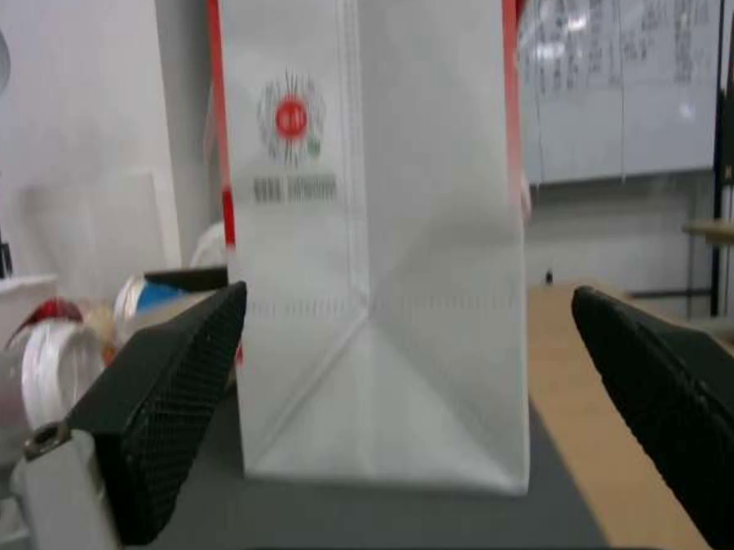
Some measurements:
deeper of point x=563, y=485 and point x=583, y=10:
Point x=583, y=10.
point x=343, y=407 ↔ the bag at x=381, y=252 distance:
8.0 centimetres.
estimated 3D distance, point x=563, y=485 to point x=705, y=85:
287.3 centimetres.
